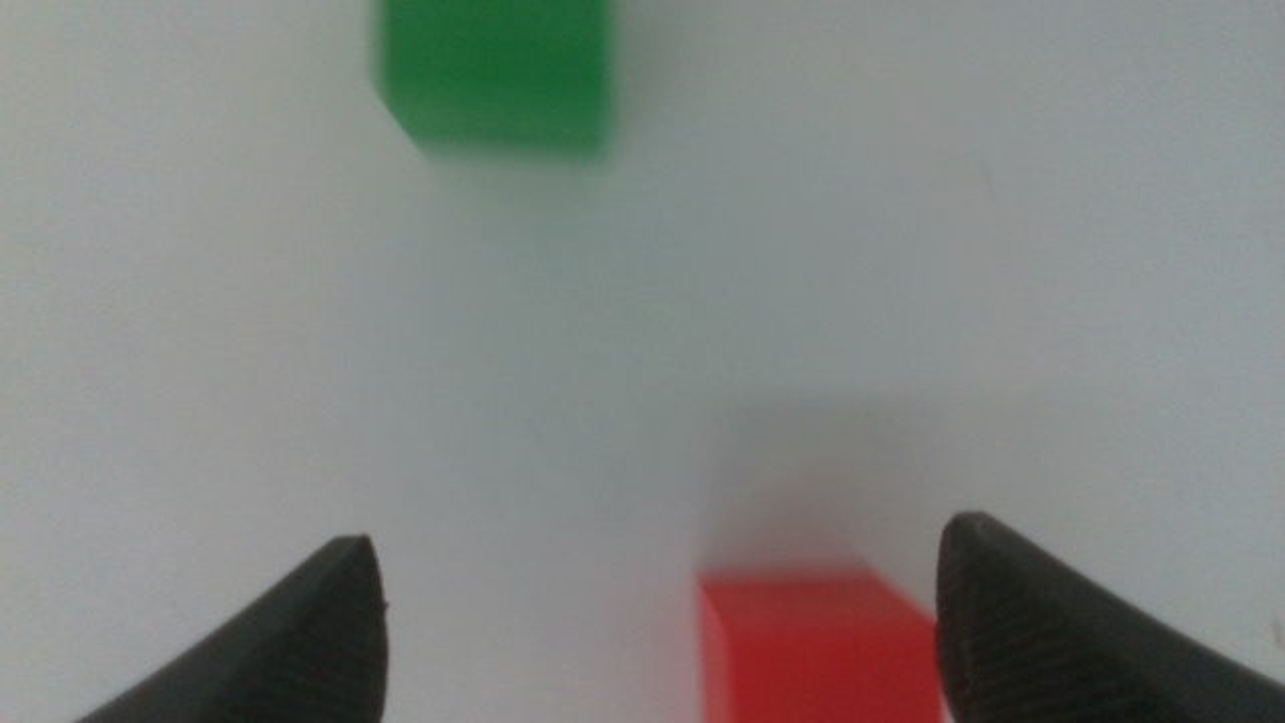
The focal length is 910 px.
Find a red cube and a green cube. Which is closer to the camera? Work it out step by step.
Red cube: pixel (820, 647), depth ≈ 17.2 cm
Green cube: pixel (498, 75), depth ≈ 19.8 cm
Compare the depths: 17.2 < 19.8
Closer: red cube
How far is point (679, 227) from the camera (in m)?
0.235
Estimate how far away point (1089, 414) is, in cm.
24.4
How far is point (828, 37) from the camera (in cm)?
23.8
